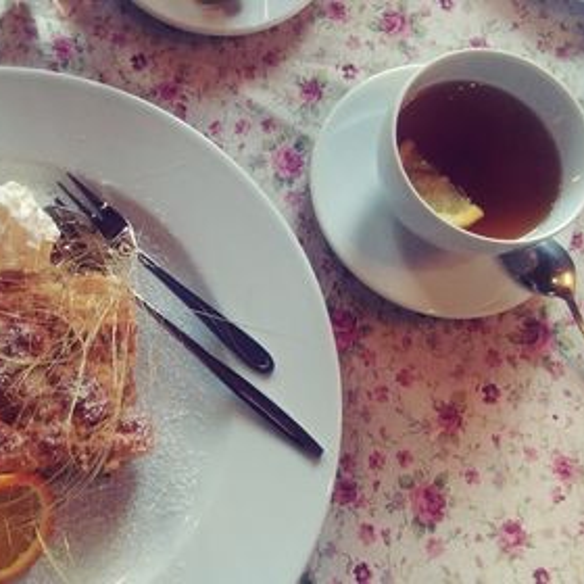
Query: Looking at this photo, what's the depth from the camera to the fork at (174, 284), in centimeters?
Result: Maybe 65.2 centimeters.
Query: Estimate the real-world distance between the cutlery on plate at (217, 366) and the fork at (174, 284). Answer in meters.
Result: Straight line: 0.043 meters.
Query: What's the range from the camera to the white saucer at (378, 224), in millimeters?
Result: The depth is 663 millimeters.
